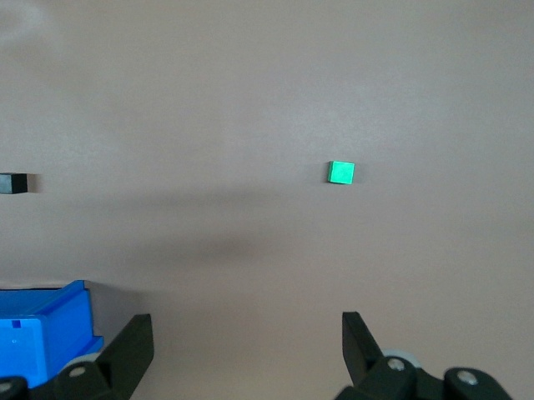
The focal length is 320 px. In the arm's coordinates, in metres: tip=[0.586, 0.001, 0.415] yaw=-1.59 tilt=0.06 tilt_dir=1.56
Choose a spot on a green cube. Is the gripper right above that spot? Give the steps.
Green cube: at (341, 171)
Going straight down, the gripper lands at: (276, 207)
Offset right in the picture ≈ 0.110 m
Offset up in the picture ≈ 0.062 m
Picture right, in the arm's axes = (cos(yaw), sin(yaw)) = (cos(-1.59), sin(-1.59)) = (-0.019, -1.000)
Picture up, in the arm's axes = (-sin(yaw), cos(yaw)) = (1.000, -0.019)
Move = offset right × picture right + offset up × picture up = 0.110 × (-0.019, -1.000) + 0.062 × (1.000, -0.019) = (0.060, -0.111) m
Goal = tip + move = (0.586, 0.001) + (0.060, -0.111) = (0.646, -0.110) m
Distance to move = √(0.060² + (-0.111)²) = 0.126 m
Lined up (within 0.02 m)? 0.126 ≥ 0.02, so no
